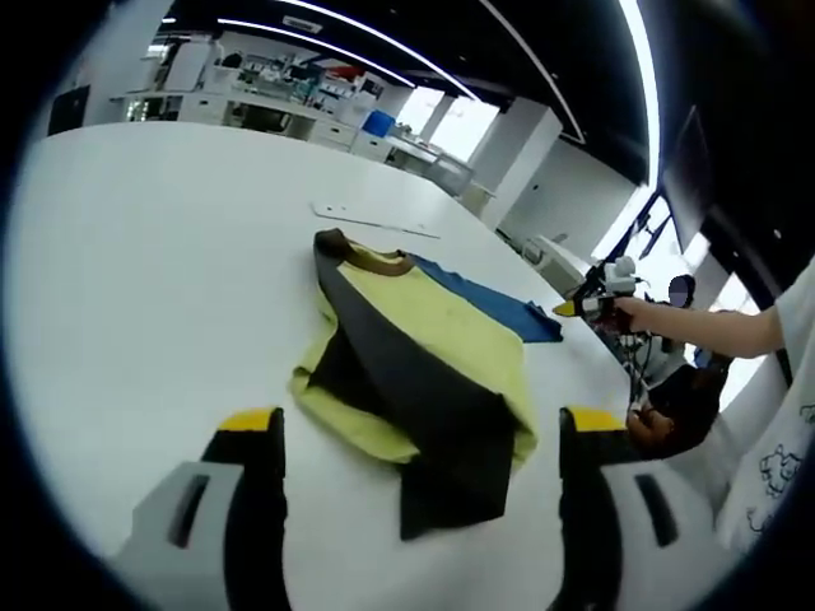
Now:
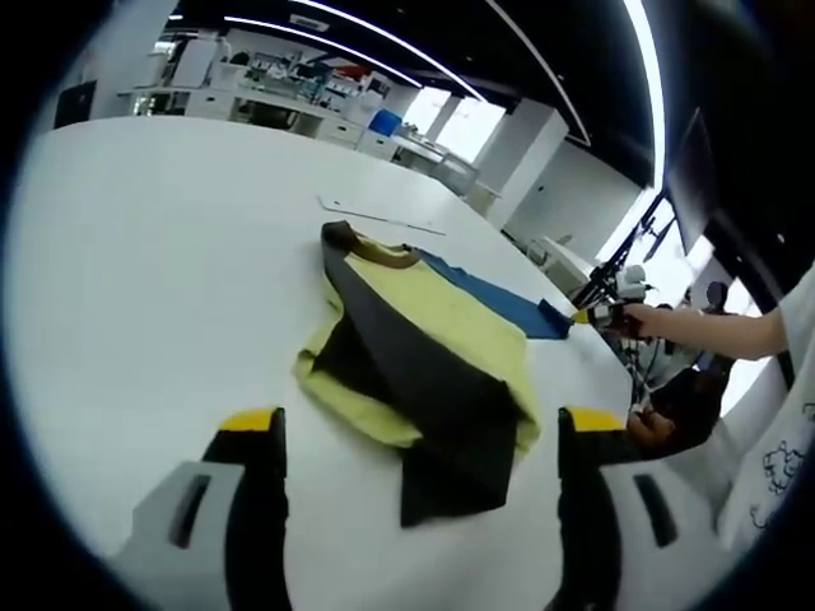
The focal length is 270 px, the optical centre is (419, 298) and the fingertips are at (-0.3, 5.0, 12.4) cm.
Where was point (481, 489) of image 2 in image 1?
[479, 500]
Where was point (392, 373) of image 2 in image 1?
[386, 384]
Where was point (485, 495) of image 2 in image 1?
[484, 506]
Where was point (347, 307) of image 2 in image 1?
[340, 319]
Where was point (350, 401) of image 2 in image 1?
[346, 417]
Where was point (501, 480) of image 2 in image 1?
[499, 491]
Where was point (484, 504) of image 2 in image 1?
[483, 515]
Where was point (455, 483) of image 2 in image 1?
[453, 495]
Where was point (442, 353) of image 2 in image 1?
[436, 364]
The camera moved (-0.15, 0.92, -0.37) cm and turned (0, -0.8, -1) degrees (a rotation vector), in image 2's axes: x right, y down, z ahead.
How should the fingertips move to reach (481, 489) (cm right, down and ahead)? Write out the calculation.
Match in image 1: (479, 500)
Lens distortion: too large to triangulate
Estimated depth ≈ 14.4 cm
Right of the camera ≈ 4.1 cm
Down from the camera ≈ 12.7 cm
Offset = (right, down, depth) - fingertips = (4.1, 12.7, 14.4) - (-0.3, 5.0, 12.4) = (4.4, 7.7, 2.0) cm
Would closing now pinch that exact spot? no
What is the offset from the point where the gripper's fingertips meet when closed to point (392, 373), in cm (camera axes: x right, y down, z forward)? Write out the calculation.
Match in image 1: (386, 384)
Lens distortion: too large to triangulate
Estimated depth ≈ 18.1 cm
Right of the camera ≈ -1.8 cm
Down from the camera ≈ 5.2 cm
Offset = (right, down, depth) - fingertips = (-1.8, 5.2, 18.1) - (-0.3, 5.0, 12.4) = (-1.5, 0.2, 5.7) cm
Would closing now pinch that exact spot? no
